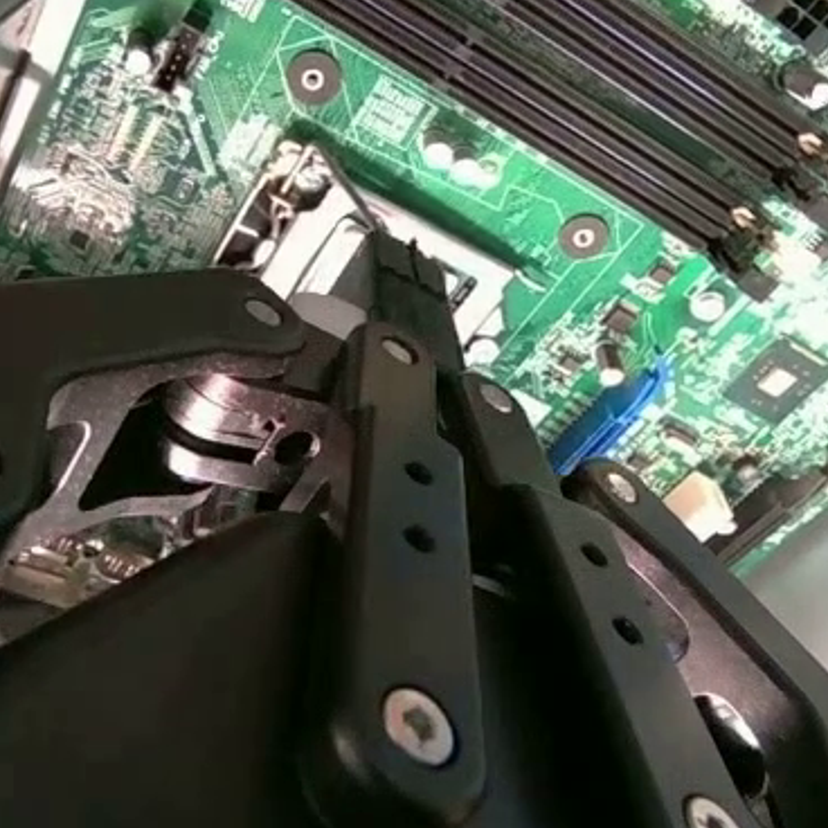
Which way the green board at pixel (x=136, y=181) moves to reach the chip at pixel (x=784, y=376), left or right in the image: right.
For the chip versus the green board at pixel (x=136, y=181) in the camera frame, the vertical direction is down.
